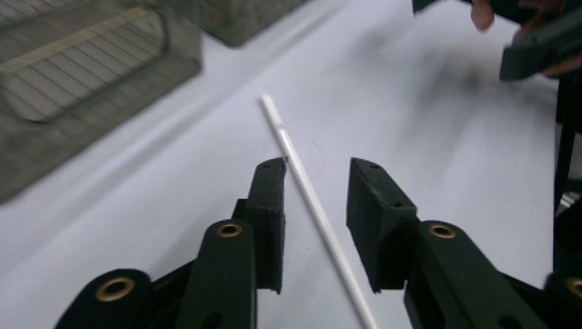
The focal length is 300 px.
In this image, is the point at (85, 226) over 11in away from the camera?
no
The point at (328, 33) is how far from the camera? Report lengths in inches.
approx. 11.2in
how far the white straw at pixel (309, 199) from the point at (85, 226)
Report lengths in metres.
approx. 0.117m
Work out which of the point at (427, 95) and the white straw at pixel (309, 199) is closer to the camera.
the white straw at pixel (309, 199)
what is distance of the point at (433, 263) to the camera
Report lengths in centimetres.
approx. 6.0cm
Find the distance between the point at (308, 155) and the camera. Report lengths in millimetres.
approx. 197mm
